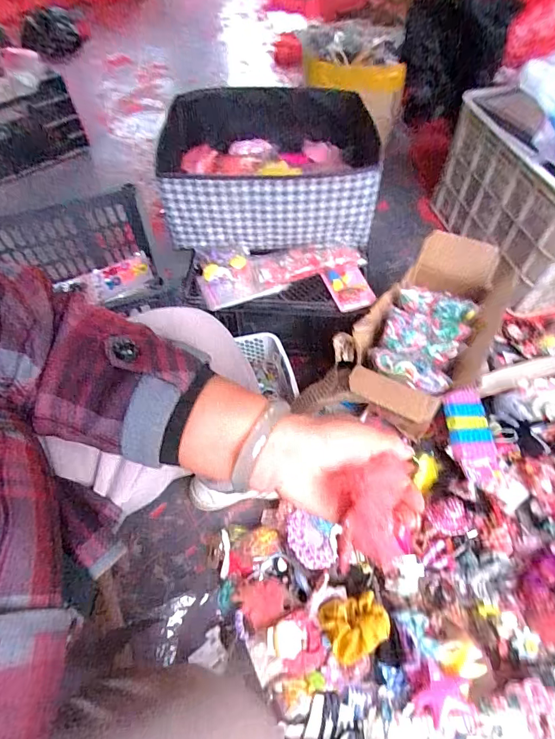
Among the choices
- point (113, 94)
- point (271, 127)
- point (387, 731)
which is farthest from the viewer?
point (113, 94)

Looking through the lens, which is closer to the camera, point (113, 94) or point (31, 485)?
point (31, 485)

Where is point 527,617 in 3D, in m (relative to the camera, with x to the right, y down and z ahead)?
(0.397, 0.394, 0.636)

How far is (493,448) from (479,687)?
376mm

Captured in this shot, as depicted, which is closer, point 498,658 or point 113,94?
point 498,658

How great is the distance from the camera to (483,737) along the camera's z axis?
21.11 inches

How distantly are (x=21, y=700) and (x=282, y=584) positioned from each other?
0.52 m

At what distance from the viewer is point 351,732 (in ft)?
1.85

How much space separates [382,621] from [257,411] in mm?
453

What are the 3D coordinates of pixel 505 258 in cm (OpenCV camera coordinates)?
(56.1, -27.3, 98.7)

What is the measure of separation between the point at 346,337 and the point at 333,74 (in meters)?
1.02

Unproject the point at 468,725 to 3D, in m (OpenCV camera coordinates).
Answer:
(0.258, 0.483, 0.542)

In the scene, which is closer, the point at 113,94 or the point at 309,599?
the point at 309,599

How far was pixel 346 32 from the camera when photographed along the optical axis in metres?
1.21

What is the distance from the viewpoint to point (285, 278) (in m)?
0.79

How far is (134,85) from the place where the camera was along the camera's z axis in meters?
1.97

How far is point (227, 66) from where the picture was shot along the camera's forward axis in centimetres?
205.3

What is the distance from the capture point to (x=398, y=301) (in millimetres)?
768

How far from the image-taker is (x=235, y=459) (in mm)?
290

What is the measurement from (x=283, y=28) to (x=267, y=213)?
6.066 feet

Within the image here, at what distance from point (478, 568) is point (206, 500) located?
0.48 metres

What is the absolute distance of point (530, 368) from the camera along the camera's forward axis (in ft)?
2.87

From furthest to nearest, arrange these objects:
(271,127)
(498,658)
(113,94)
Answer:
(113,94)
(271,127)
(498,658)
